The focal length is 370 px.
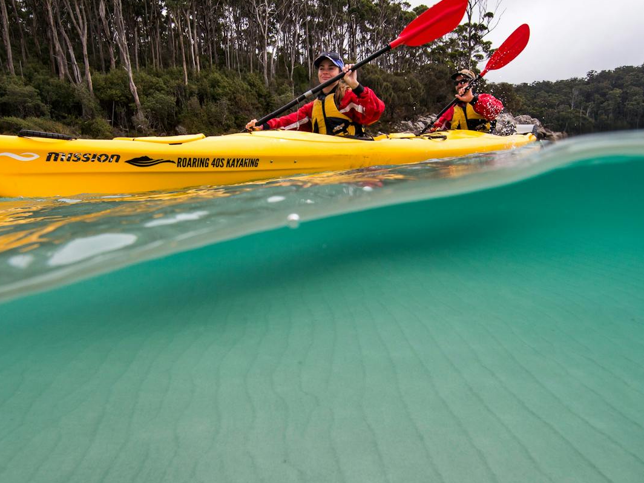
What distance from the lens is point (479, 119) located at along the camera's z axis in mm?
9228

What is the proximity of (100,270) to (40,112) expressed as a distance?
2358cm

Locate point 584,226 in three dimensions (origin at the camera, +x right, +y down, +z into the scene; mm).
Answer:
(3392, -187, 5171)

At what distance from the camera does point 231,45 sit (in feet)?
112

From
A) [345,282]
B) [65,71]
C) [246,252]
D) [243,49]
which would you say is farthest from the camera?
[243,49]

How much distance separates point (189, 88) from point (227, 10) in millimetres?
13703

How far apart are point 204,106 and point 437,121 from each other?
1815 cm

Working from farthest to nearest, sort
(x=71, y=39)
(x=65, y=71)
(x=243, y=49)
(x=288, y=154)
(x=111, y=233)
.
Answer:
1. (x=243, y=49)
2. (x=71, y=39)
3. (x=65, y=71)
4. (x=288, y=154)
5. (x=111, y=233)

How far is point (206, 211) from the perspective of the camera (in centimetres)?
303

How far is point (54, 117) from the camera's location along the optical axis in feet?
65.7

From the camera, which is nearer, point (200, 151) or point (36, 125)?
point (200, 151)

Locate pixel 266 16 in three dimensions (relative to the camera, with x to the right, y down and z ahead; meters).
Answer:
(-4.71, -18.10, 29.74)

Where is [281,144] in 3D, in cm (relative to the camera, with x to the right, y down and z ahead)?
(-56, -124, 476)

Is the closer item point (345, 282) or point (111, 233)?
point (111, 233)

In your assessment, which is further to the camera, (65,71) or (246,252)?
(65,71)

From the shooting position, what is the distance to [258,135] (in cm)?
495

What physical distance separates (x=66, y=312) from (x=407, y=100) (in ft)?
108

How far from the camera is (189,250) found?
280 centimetres

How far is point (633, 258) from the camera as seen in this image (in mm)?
4161

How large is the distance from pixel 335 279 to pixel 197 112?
2255 centimetres

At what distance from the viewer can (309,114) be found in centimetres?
697

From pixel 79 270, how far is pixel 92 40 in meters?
37.0

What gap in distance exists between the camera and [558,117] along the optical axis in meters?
38.5
